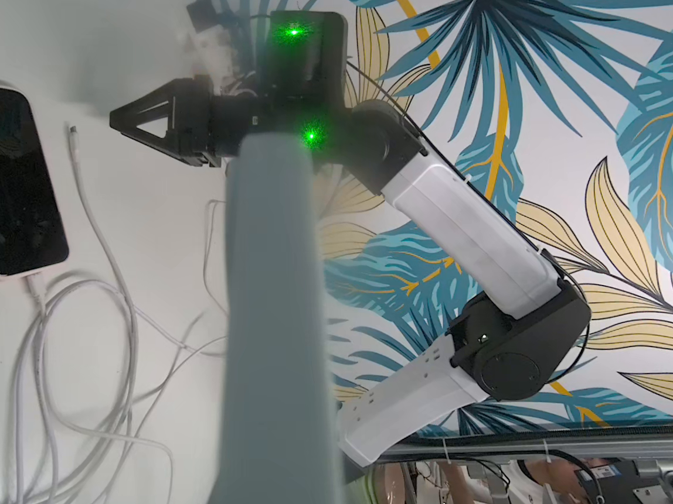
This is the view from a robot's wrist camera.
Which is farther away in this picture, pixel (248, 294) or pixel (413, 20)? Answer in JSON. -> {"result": "pixel (413, 20)"}
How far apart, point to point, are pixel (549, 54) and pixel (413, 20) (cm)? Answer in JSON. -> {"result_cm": 21.3}
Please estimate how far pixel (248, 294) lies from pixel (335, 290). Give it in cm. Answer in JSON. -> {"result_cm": 79.4}
